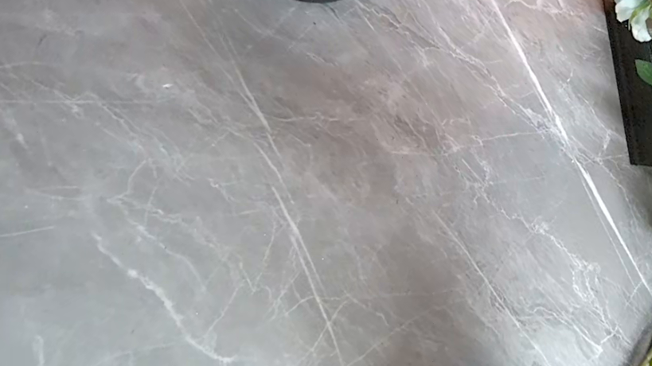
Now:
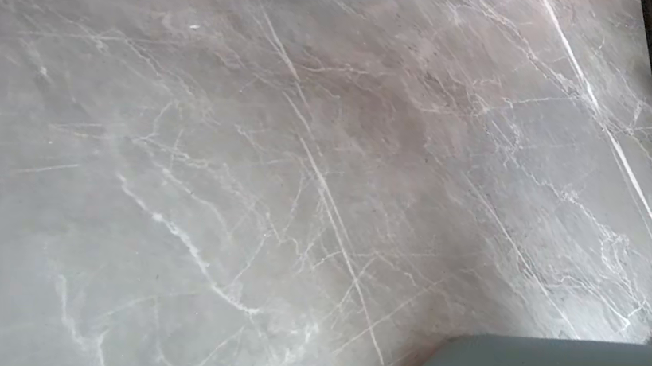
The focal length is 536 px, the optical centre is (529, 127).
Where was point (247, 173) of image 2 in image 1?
[220, 224]
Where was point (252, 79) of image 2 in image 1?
[224, 133]
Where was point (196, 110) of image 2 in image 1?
[169, 166]
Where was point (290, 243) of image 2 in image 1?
[264, 291]
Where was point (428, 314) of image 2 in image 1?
[401, 353]
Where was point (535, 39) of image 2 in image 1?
[503, 76]
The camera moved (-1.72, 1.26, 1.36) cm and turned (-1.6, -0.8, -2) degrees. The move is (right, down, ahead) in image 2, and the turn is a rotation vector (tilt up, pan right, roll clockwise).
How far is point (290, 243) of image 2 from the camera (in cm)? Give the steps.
Match in image 1: (264, 291)
Lens distortion: small, but non-square pixels can throw off triangulation
Depth by eye ≈ 26.8 cm
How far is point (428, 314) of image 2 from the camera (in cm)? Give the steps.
Match in image 1: (401, 353)
Lens distortion: small, but non-square pixels can throw off triangulation
Depth by eye ≈ 29.3 cm
